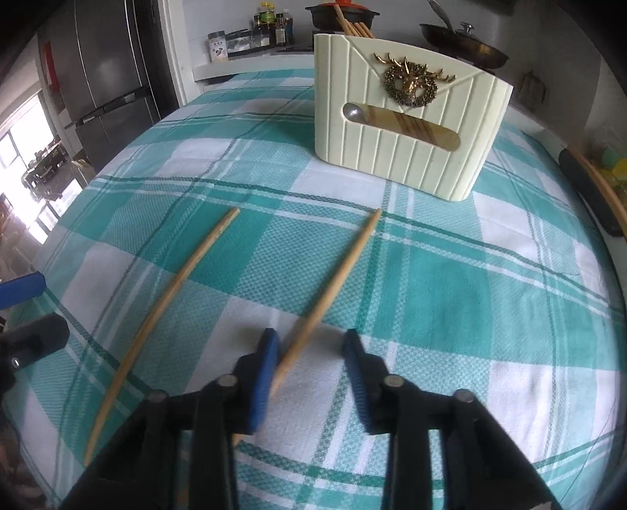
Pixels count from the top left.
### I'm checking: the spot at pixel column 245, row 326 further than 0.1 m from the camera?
Yes

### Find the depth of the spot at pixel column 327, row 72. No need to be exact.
14 cm

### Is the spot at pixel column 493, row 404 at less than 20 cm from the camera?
Yes

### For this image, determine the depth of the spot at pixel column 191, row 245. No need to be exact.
16 cm

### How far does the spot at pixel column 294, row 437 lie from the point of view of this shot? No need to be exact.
10 cm

